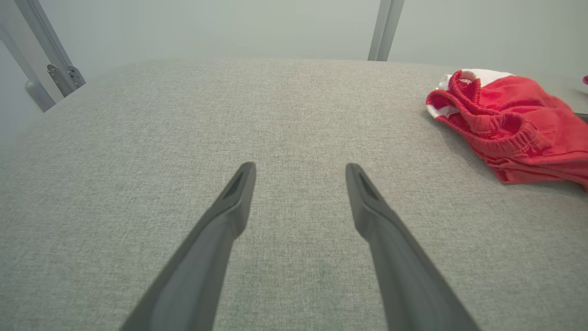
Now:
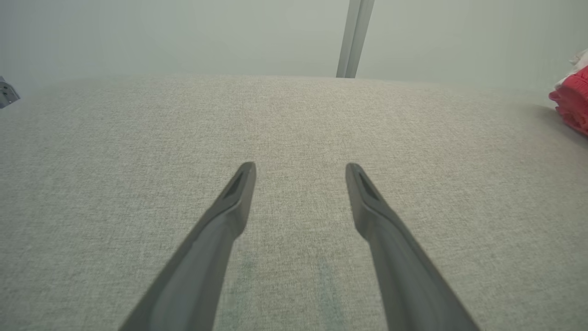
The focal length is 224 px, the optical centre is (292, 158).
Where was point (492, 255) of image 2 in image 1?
[501, 201]
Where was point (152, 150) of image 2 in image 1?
[219, 112]
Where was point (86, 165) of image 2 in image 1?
[170, 121]
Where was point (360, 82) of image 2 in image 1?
[392, 64]
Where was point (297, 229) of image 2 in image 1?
[337, 170]
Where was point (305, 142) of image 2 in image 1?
[342, 110]
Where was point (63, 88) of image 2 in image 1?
[136, 67]
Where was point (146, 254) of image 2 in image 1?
[225, 180]
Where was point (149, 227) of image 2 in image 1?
[225, 163]
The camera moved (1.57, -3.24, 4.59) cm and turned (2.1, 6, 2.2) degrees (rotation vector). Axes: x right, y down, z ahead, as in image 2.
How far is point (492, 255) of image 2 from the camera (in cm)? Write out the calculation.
Match in image 1: (501, 201)
Lens distortion: too large to triangulate
Estimated depth ≈ 15.2 cm
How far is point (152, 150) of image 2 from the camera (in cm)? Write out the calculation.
Match in image 1: (219, 112)
Lens distortion: small
Corrected for the turn = (219, 112) rotated by (-2.1, -6, -2.2) degrees = (191, 122)
Parallax in x = 191 − 152 = 39 px
Pixels from centre = 191 − 292 = -101 px
Depth = (focal length × move right − pixels from centre × move ahead) / parallax = (224 × 1.57 − (-101) × 4.59) / 39 = (351.68 − (-463.59)) / 39 = 815.27 / 39 = 20.9 cm
